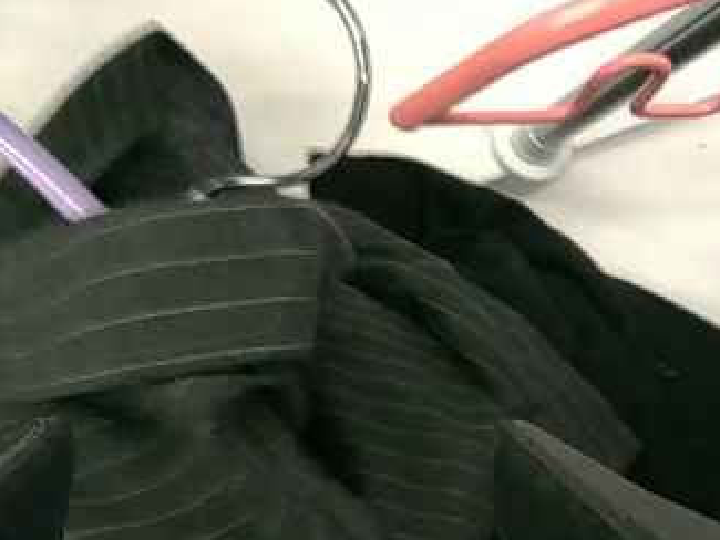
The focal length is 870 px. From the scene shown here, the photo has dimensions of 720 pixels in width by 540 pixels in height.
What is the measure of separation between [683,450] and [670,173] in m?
0.201

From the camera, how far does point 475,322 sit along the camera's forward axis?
0.419m

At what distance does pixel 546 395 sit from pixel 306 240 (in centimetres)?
25.2

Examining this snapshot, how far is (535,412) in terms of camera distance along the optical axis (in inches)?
16.52

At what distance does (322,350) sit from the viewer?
0.389 metres

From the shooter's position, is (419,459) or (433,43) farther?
(433,43)

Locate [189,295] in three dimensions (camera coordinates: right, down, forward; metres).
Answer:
(-0.042, 0.006, 0.208)

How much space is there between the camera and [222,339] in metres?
0.208

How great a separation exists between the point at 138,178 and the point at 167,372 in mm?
232

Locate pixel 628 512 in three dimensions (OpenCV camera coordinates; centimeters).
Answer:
(3.0, 2.8, 9.9)

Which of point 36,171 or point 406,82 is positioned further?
point 406,82

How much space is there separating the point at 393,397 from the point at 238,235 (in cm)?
19.7

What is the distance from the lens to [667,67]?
0.427 meters

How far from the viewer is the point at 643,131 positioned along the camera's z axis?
2.064ft

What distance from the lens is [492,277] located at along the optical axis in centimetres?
49.2

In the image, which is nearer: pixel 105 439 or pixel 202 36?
pixel 105 439

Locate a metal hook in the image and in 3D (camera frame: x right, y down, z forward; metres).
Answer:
(364, 65), at (0.002, -0.134, 0.584)

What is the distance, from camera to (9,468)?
0.112 meters
